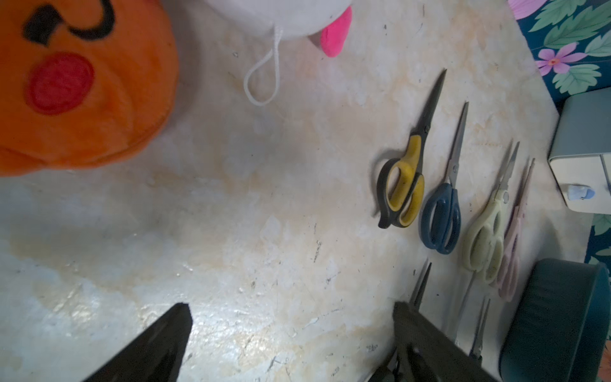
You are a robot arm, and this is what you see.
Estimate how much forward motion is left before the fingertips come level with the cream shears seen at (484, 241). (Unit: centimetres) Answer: About 15.5 centimetres.
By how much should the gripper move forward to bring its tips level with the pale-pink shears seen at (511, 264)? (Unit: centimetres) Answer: About 17.6 centimetres.
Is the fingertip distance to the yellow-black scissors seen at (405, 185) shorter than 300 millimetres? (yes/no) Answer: Yes.
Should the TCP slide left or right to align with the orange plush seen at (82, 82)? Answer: Left.
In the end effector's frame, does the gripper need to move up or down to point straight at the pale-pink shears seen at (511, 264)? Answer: Down.
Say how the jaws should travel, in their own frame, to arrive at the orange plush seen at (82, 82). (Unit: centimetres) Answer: 6.9 centimetres to the left / 8.7 centimetres up / 1.4 centimetres forward.
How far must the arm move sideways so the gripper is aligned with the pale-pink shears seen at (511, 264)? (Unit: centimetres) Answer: 32.3 centimetres to the right.
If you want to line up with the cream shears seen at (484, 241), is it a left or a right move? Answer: Right.
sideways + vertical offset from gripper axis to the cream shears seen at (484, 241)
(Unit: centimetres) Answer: 24.3 centimetres to the right / 8.8 centimetres down.
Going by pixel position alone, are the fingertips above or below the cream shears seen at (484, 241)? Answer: Below.
